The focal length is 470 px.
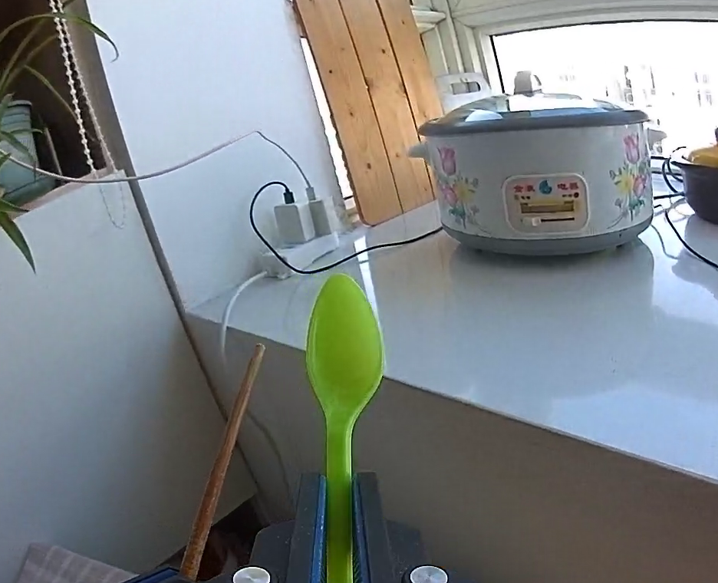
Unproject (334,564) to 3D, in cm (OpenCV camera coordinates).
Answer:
(-0.5, 6.5, 10.0)

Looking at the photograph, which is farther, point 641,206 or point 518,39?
point 518,39

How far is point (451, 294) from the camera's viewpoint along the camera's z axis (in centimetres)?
43.2

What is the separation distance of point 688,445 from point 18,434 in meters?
0.618

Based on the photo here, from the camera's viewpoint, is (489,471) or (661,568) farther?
(489,471)

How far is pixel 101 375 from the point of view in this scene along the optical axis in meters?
0.498

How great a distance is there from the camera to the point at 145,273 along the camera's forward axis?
53.0 cm

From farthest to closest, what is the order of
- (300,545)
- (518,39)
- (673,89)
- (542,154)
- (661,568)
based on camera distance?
(518,39), (673,89), (542,154), (661,568), (300,545)

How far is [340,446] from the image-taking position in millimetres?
115

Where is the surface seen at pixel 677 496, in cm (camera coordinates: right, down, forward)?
(16.3, 9.5, 18.1)

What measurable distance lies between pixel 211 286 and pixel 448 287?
0.302m

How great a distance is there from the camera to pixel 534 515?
26.0 cm

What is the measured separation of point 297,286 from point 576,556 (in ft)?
1.346

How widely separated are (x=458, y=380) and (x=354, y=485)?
0.204 m

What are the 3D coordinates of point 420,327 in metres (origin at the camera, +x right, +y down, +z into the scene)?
(0.050, 0.029, 0.383)

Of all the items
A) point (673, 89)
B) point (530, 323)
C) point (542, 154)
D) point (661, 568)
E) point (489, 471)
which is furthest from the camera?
point (673, 89)

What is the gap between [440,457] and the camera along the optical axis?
310 mm

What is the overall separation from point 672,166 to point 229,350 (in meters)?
0.778

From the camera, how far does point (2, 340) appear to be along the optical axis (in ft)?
1.348

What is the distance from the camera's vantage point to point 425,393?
29.9 centimetres

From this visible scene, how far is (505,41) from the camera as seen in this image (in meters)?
0.880

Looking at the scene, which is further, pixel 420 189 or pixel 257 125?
pixel 420 189

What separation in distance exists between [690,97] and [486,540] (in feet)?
2.783
